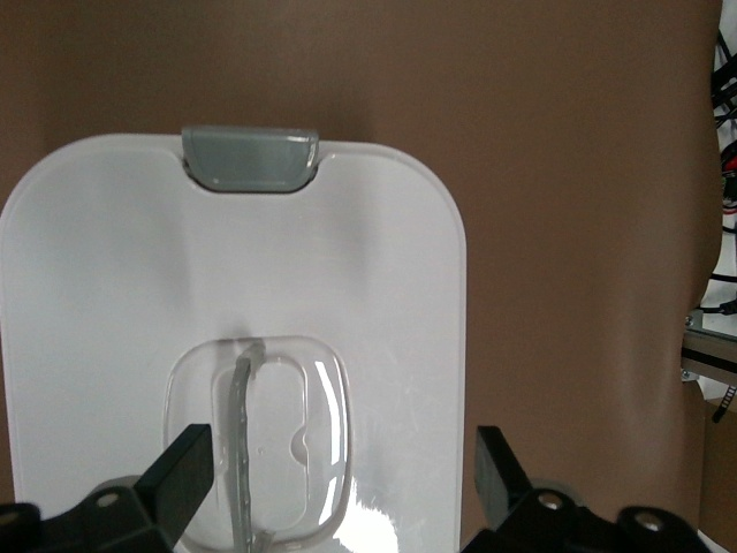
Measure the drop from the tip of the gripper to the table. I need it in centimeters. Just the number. 23.2
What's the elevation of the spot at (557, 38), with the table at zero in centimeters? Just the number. 0.0
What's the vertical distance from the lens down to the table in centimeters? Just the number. 38.7
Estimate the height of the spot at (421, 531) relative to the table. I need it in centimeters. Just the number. 15.1
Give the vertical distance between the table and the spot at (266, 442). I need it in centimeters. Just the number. 15.1
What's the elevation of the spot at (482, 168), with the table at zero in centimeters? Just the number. 0.0
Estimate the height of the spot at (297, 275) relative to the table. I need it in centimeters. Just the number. 15.2
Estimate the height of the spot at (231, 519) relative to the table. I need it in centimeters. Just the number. 15.3
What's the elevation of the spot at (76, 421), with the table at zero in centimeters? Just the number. 15.1
